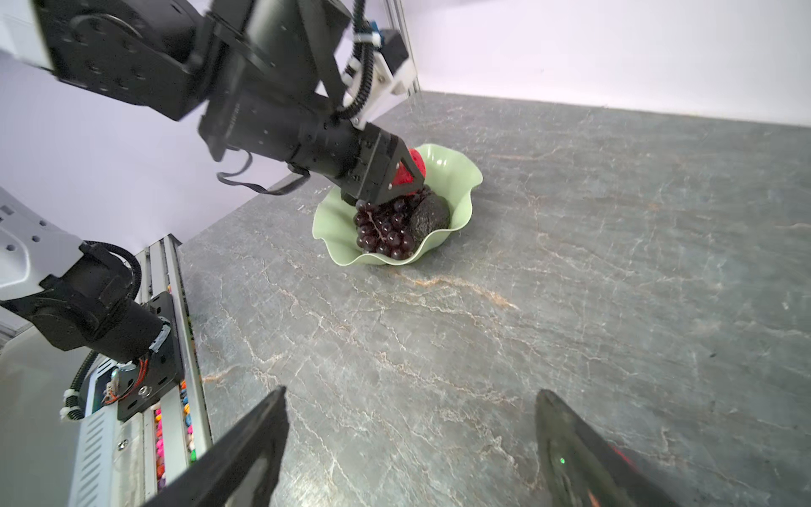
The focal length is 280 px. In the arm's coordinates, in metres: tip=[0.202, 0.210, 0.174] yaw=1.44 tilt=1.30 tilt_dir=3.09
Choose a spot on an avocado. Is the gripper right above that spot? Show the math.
Avocado: at (432, 213)
Where the gripper would land: (469, 494)
Offset right in the image ≈ 0.002 m
Offset up in the image ≈ 0.236 m
Image right, in the arm's axes = (cos(yaw), sin(yaw)) = (cos(1.44), sin(1.44)) = (0.130, 0.991)
Image up, in the arm's axes = (-sin(yaw), cos(yaw)) = (-0.991, 0.130)
Move = offset right × image right + offset up × image up = 0.002 × (0.130, 0.991) + 0.236 × (-0.991, 0.130) = (-0.234, 0.033) m
Target = tip + move = (0.202, 0.210) + (-0.234, 0.033) = (-0.032, 0.243) m
Distance to move = √((-0.234)² + 0.033²) = 0.236 m
Lined up (within 0.02 m)? 0.236 ≥ 0.02, so no
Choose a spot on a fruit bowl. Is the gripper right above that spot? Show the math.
Fruit bowl: at (452, 173)
Where the gripper would land: (469, 494)
Offset right in the image ≈ 0.035 m, ignoring height (the point only appears left of the landing spot because of the viewpoint)
Offset up in the image ≈ 0.326 m
Image right, in the arm's axes = (cos(yaw), sin(yaw)) = (cos(1.44), sin(1.44)) = (0.130, 0.991)
Image up, in the arm's axes = (-sin(yaw), cos(yaw)) = (-0.991, 0.130)
Move = offset right × image right + offset up × image up = 0.035 × (0.130, 0.991) + 0.326 × (-0.991, 0.130) = (-0.319, 0.077) m
Target = tip + move = (0.202, 0.210) + (-0.319, 0.077) = (-0.117, 0.287) m
Distance to move = √((-0.319)² + 0.077²) = 0.328 m
Lined up (within 0.02 m)? 0.328 ≥ 0.02, so no
